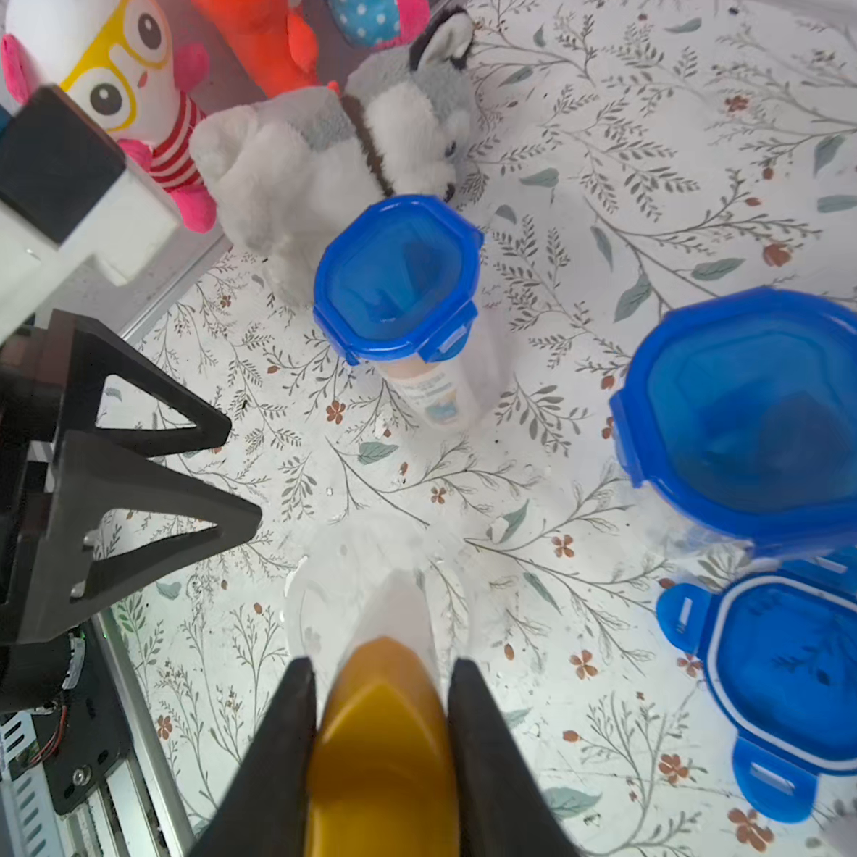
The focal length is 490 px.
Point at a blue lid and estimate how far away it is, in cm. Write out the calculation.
Location: (400, 266)
Endpoints: (390, 360), (405, 196)
Span in the image = sqrt((405 - 390)**2 + (360 - 196)**2) = 165 px
Physical span ~ 8.4 cm
Distance = focal length * physical span / span in the image = 490 * 8.4 / 165 = 24.9 cm
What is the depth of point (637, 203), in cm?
36.8
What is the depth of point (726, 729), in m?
0.253
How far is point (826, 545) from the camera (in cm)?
15.4
